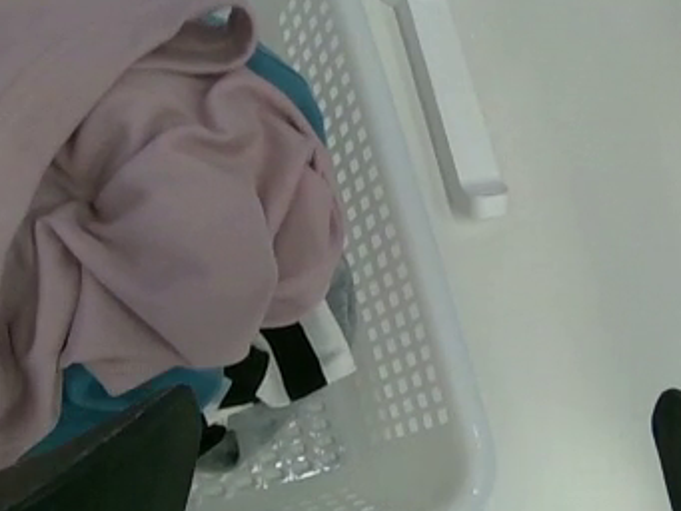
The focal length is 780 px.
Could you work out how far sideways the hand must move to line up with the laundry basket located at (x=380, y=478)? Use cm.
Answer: Left: 3.0 cm.
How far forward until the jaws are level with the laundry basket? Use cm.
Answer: 10.7 cm.
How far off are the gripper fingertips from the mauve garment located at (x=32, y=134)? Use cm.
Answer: 20.8 cm.
